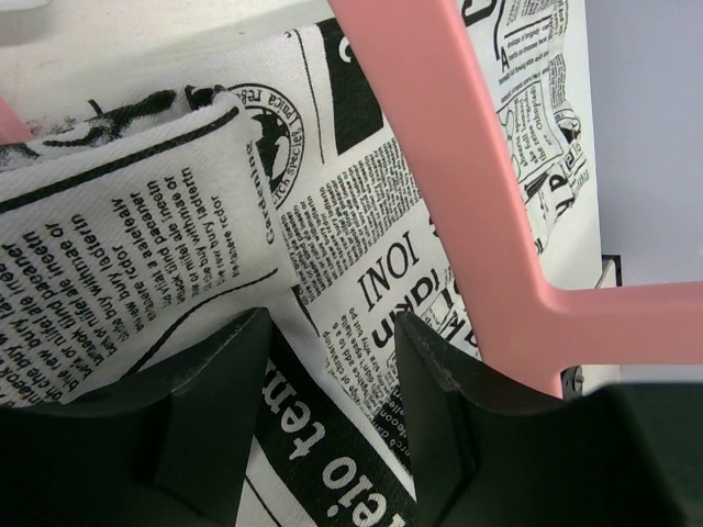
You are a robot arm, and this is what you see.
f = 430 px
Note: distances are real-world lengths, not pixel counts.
The distance of the spot at pixel (656, 332) from the spot at pixel (434, 100) is about 5.7 cm.
As the crow flies, the spot at pixel (447, 141) to the spot at pixel (556, 34) is 30.7 cm.
Looking at the spot at pixel (656, 332) and the spot at pixel (556, 34), what sits nearer the lens is the spot at pixel (656, 332).
